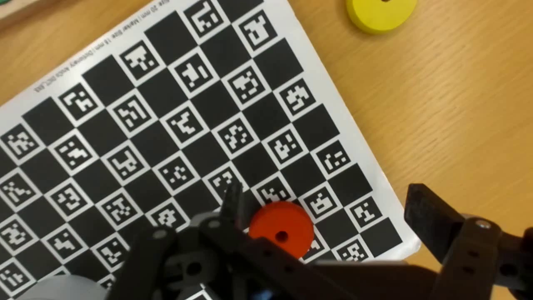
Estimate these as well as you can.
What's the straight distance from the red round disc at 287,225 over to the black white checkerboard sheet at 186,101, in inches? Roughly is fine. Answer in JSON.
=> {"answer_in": 3}
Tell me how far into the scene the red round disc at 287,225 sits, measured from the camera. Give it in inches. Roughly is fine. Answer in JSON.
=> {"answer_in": 7}
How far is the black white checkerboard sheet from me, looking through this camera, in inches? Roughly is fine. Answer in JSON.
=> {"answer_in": 6}
